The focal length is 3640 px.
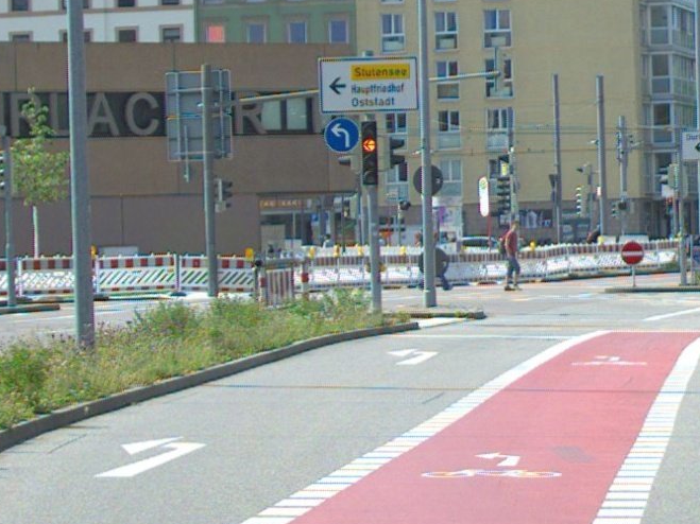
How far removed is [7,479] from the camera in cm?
2289

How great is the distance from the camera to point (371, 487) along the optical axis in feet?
72.5

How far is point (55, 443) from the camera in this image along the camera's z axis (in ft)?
87.3

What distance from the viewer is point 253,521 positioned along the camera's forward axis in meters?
19.4

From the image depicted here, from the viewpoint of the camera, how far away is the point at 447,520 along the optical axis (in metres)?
19.4

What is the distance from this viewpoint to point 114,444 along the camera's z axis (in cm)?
2667
